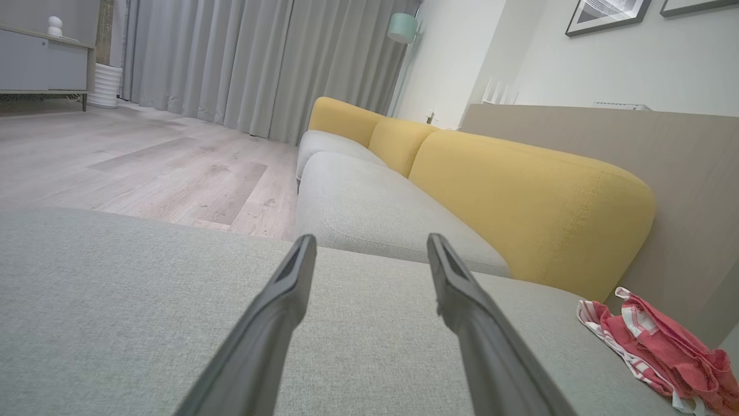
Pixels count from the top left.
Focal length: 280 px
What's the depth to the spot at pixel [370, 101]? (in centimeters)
352.2 centimeters.
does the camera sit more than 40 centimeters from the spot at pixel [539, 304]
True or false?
True.
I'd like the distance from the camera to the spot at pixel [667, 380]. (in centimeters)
33.6 centimeters.
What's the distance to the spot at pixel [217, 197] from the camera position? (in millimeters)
1411 millimeters.
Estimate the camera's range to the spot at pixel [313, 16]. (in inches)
120.7 inches.
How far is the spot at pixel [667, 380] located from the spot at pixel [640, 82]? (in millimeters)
1299 millimeters.
